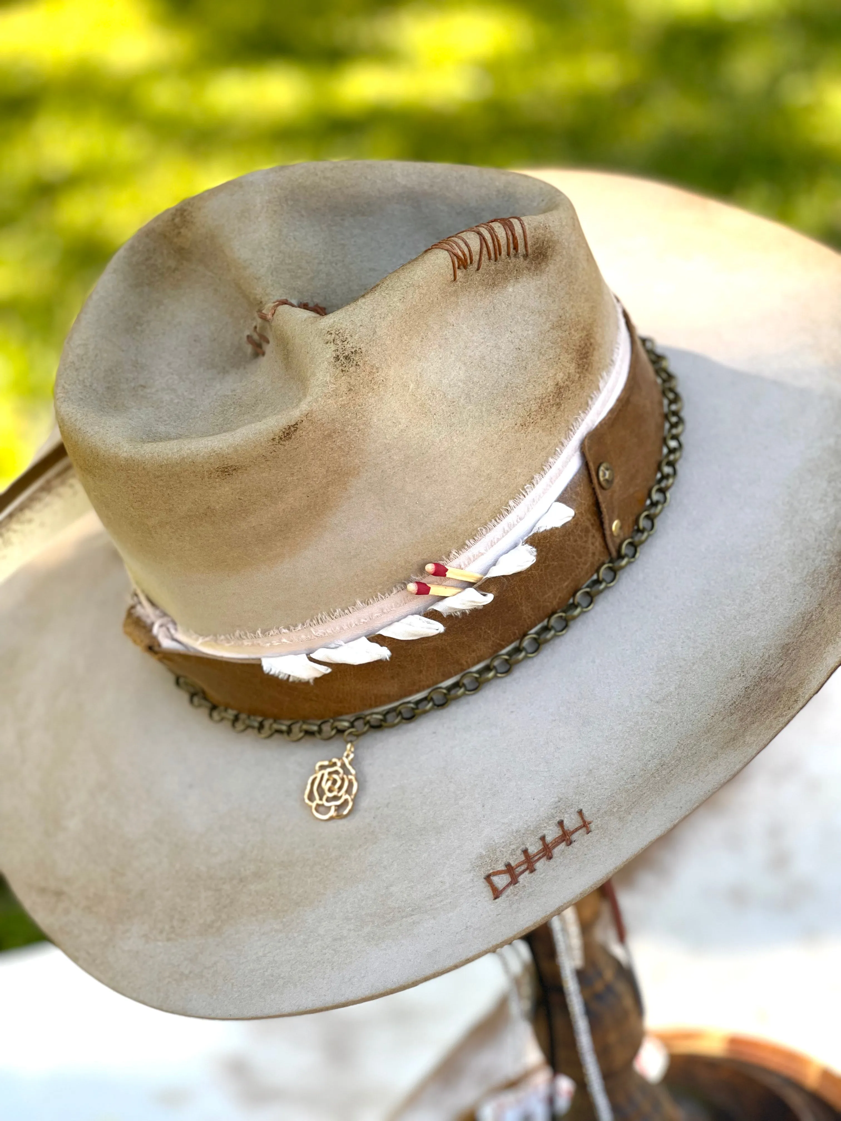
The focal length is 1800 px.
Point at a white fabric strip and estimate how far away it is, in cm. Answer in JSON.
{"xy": [465, 559], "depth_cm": 56.0}
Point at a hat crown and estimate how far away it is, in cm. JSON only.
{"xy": [325, 391], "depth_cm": 53.1}
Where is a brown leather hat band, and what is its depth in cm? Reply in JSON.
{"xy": [515, 593], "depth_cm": 57.0}
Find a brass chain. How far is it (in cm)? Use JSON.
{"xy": [511, 651], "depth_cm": 58.0}
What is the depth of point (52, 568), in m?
0.73
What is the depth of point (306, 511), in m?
0.54
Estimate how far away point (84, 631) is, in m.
0.69
